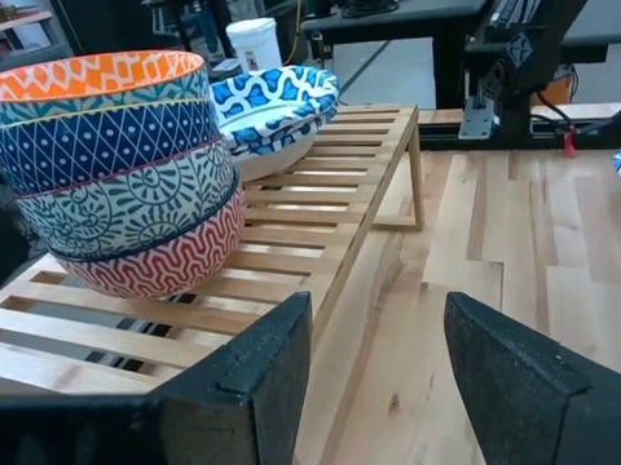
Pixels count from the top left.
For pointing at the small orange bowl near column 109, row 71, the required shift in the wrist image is up.
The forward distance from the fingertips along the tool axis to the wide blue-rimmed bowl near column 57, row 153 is 9 cm.
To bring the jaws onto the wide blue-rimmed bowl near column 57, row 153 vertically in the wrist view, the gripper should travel 3 cm up.
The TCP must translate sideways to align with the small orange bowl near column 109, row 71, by 16 cm to the left.
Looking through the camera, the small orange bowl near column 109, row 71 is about 27 cm away.
